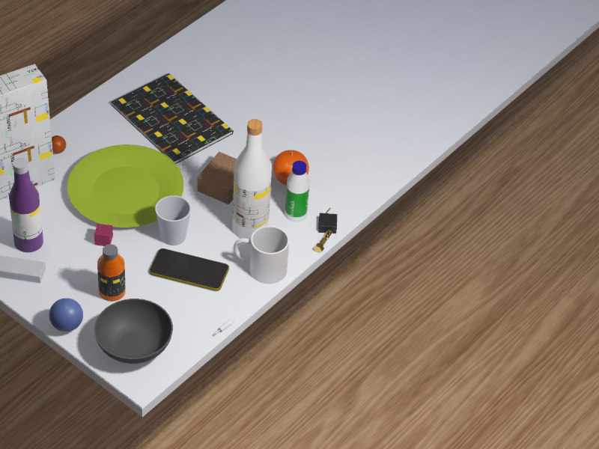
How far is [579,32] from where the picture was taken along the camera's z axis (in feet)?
12.592

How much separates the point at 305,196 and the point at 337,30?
0.641 meters

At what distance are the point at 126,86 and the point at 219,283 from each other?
0.639 meters

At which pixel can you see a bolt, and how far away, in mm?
(322, 242), 3302 mm

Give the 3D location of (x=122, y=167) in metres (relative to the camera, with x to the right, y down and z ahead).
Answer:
(-0.385, -0.124, 3.437)

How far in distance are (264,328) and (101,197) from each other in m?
0.725

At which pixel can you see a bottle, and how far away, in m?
(251, 185), 3.191 m

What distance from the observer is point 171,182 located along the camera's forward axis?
11.160 feet

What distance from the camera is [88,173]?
3408mm

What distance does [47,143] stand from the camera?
3.317 m

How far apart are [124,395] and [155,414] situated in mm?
718

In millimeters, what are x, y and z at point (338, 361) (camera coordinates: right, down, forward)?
(96, 335, 3872)

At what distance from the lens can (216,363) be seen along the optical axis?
384.7cm

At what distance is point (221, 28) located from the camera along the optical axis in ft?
12.398

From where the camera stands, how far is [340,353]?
3888 millimetres

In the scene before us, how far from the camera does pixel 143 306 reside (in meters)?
3.129

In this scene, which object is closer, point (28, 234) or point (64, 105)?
point (28, 234)

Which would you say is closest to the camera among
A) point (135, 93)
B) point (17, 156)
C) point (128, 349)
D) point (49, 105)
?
point (128, 349)

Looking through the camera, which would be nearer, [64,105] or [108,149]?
[108,149]
